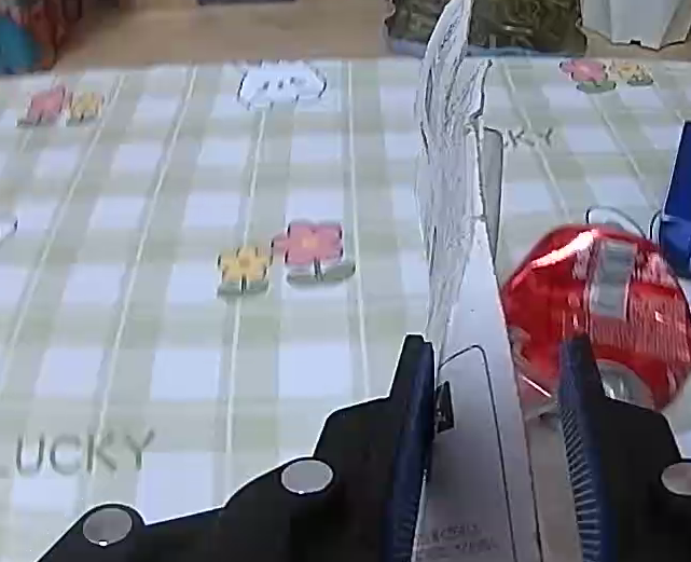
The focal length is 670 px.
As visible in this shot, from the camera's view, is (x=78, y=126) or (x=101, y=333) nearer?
(x=101, y=333)

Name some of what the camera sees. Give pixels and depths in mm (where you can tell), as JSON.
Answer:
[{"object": "can", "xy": [600, 316], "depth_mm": 291}, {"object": "flat white refill pouch", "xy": [463, 219]}, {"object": "checked tablecloth", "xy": [120, 242], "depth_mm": 395}, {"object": "table", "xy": [174, 273], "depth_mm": 376}]

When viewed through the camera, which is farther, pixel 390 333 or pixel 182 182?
pixel 182 182

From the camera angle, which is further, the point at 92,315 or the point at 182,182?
the point at 182,182

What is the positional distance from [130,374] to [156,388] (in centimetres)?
1.8

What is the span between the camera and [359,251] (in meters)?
0.382

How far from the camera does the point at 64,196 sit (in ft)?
1.403

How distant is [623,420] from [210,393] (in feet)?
0.832

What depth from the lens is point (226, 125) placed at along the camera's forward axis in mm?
478

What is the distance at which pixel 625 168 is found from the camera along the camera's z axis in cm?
42.7

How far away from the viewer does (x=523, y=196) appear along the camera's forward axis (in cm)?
41.0

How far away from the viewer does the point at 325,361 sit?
1.079ft

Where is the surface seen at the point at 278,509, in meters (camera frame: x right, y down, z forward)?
(-0.009, 0.028, 0.078)

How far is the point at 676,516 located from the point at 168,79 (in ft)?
1.758

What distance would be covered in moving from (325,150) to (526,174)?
139 mm

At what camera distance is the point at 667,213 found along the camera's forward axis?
33.0cm

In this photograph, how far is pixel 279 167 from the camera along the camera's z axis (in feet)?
1.443

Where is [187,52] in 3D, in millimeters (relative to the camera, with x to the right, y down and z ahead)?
(-167, -221, 629)
